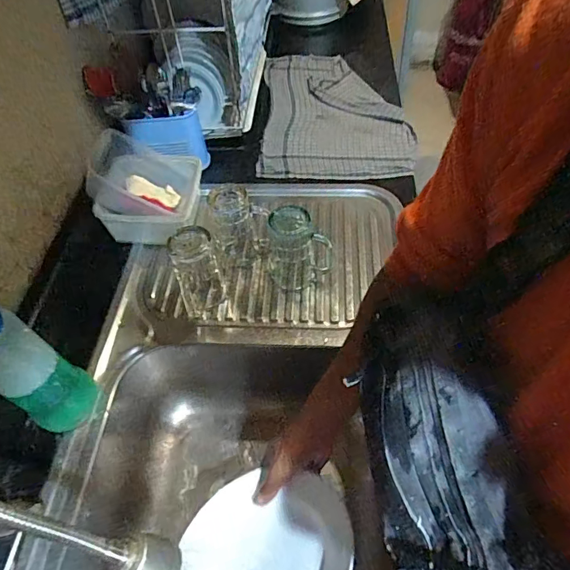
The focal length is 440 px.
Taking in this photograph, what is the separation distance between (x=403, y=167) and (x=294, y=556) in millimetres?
702

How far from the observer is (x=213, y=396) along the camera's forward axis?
0.783 m

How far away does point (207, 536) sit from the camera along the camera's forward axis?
55.5 centimetres

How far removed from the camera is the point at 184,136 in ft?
2.815

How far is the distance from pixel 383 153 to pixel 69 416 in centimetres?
73.9

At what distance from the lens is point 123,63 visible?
814mm

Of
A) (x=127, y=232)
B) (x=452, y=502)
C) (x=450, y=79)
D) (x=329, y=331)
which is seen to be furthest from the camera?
(x=450, y=79)

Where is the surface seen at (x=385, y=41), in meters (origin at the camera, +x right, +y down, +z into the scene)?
(0.321, -0.778, 1.408)

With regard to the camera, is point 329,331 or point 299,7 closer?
point 329,331

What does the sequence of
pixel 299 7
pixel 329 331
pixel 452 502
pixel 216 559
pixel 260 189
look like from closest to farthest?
pixel 452 502
pixel 216 559
pixel 329 331
pixel 260 189
pixel 299 7

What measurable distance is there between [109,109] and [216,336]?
0.450 meters

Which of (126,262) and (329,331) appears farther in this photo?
(126,262)

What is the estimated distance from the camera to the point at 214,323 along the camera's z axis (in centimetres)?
69.2

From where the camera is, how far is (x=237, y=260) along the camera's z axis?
0.759 meters

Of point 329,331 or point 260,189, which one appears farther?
point 260,189

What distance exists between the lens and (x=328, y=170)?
89.6cm

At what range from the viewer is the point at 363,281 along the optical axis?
2.383 feet

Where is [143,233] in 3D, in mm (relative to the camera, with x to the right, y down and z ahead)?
(-243, -88, 759)

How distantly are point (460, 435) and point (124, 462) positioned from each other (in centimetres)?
59.3

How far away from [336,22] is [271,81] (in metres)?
0.382

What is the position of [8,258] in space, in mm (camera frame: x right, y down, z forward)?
(-371, -35, 592)

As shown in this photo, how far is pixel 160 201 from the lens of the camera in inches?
30.19

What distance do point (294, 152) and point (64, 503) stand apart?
0.730m
